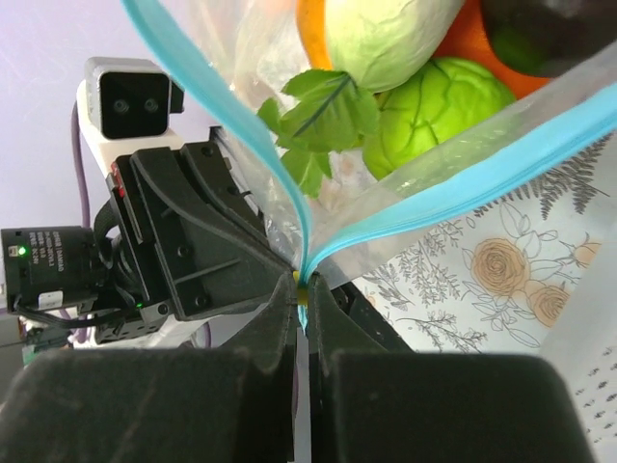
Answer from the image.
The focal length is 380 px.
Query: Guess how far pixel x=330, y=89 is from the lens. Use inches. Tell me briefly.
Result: From the lens, pixel x=330, y=89 is about 5.8 in away.
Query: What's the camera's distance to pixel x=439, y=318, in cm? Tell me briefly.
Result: The depth of pixel x=439, y=318 is 30.4 cm.
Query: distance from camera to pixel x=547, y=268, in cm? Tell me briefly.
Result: Relative to the camera, pixel x=547, y=268 sits at a depth of 23.0 cm.
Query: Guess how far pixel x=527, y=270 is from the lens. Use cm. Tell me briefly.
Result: Pixel x=527, y=270 appears at a camera distance of 24.0 cm.
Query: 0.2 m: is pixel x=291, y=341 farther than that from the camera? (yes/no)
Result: No
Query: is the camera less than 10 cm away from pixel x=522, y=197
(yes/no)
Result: No
